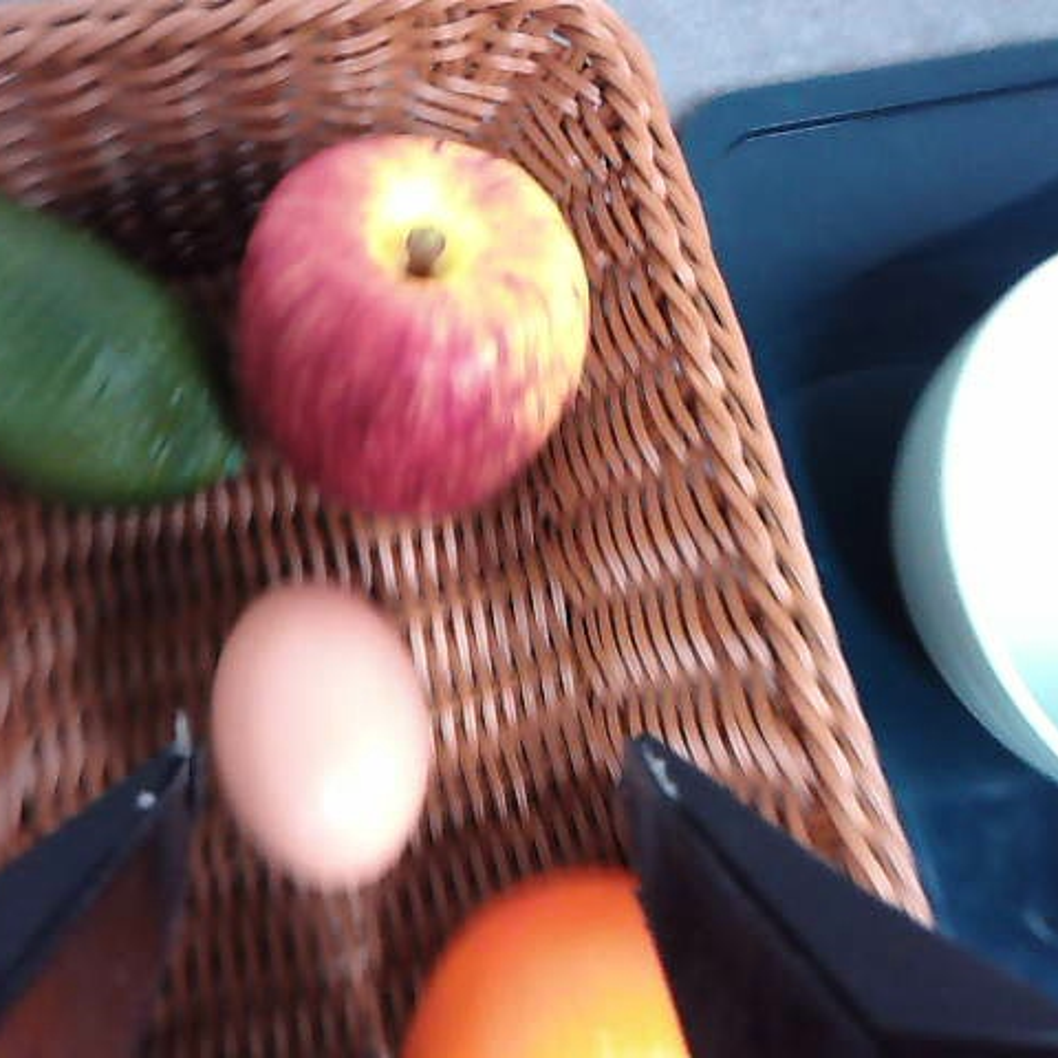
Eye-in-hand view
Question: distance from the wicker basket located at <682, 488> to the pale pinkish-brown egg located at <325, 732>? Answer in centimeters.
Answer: 9.0 centimeters

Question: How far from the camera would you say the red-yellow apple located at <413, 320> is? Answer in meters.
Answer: 0.176 meters

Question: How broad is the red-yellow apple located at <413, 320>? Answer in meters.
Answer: 0.067 meters

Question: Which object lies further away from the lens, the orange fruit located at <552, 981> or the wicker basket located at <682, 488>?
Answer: the wicker basket

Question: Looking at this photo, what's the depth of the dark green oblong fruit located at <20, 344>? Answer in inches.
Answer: 7.2 inches

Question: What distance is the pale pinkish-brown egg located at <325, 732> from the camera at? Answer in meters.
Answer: 0.194 meters

